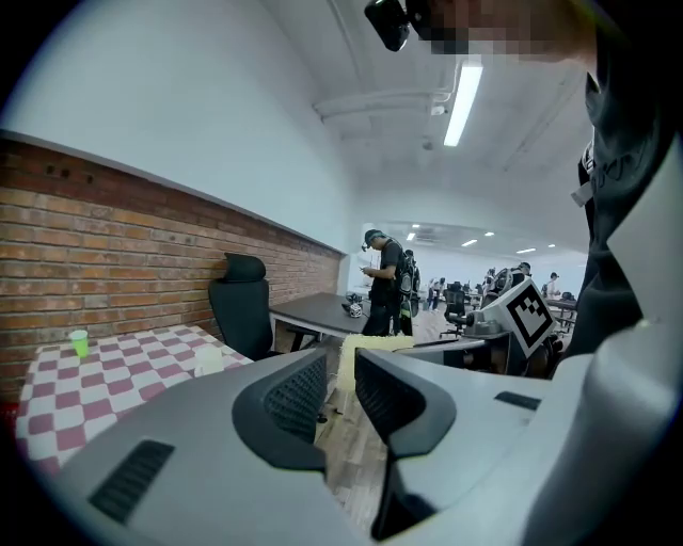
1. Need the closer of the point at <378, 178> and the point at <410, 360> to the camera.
the point at <410, 360>
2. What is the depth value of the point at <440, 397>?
approximately 0.05 m
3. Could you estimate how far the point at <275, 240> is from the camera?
approximately 1.34 m
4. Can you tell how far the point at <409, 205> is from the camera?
approximately 2.71 m
